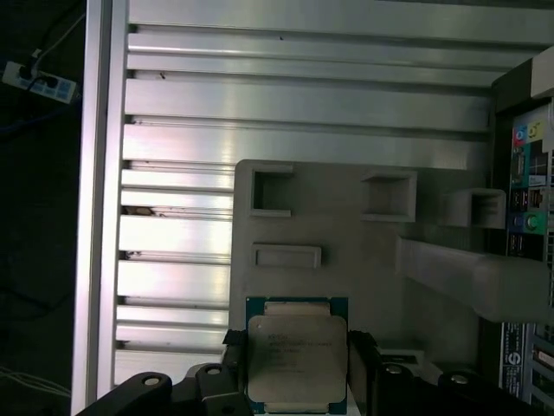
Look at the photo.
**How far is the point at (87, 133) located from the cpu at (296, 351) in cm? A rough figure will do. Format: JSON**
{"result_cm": 26}

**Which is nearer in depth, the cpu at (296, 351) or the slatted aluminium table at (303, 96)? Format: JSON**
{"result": "cpu"}

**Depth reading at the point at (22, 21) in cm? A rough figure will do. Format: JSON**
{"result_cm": 107}

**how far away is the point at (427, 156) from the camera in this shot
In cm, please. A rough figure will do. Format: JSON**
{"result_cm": 30}

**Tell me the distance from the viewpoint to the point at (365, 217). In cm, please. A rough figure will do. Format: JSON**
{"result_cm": 27}

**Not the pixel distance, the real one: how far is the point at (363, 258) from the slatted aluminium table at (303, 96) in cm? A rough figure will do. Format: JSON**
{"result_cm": 15}

